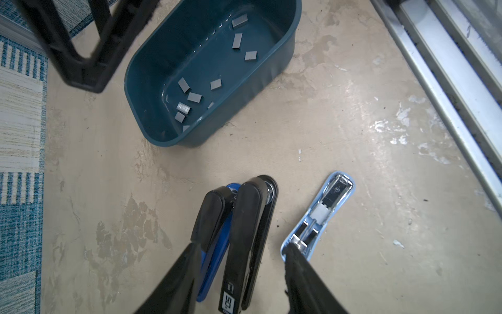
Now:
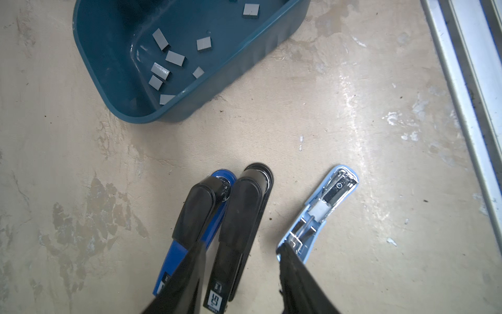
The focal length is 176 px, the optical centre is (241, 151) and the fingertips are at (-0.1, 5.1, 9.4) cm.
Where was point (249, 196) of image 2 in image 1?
[251, 198]
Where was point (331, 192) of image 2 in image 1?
[329, 196]
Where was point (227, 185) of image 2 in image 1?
[236, 195]
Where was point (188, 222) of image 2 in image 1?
[203, 229]
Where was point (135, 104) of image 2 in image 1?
[164, 134]
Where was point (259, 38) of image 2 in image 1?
[255, 73]
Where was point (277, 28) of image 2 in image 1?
[268, 65]
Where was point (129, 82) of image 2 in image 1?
[160, 118]
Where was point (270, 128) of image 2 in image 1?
[272, 145]
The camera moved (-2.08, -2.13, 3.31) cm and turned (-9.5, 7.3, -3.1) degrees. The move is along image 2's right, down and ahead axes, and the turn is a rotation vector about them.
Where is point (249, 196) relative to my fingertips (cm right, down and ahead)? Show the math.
In image 1: (251, 198)
Lens distortion: small
Without the rotation = (251, 198) rotated by (9.5, -7.3, 3.1) degrees = (227, 168)
Parallax in y = 168 - 196 = -28 px
Pixels from centre = 168 - 151 = 17 px
Depth = (focal length · move down - pixels from centre · move ahead) / parallax = (176 · (-2.13) - 17 · 3.31) / (-28) = (-374.88 - 56.27) / (-28) = -431.15 / (-28) = 15.4 cm
Right of the camera ≈ 0.7 cm
Down from the camera ≈ 3.7 cm
Offset = (right, down, depth) - fingertips = (0.7, 3.7, 15.4) - (-0.1, 5.1, 9.4) = (0.8, -1.4, 6.0) cm
Between the fingers? no
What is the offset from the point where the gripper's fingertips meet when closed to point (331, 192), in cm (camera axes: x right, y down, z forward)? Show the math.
In image 1: (329, 196)
Lens distortion: small
Without the rotation = (329, 196) rotated by (9.5, -7.3, 3.1) degrees = (299, 168)
Parallax in x = 299 - 331 = -32 px
Pixels from centre = 299 - 241 = 58 px
Depth = (focal length · move right - pixels from centre · move ahead) / parallax = (176 · (-2.08) - 58 · 3.31) / (-32) = (-366.08 - 191.98) / (-32) = -558.06 / (-32) = 17.4 cm
Right of the camera ≈ 8.9 cm
Down from the camera ≈ 3.8 cm
Offset = (right, down, depth) - fingertips = (8.9, 3.8, 17.4) - (-0.1, 5.1, 9.4) = (9.0, -1.3, 8.0) cm
Between the fingers? no
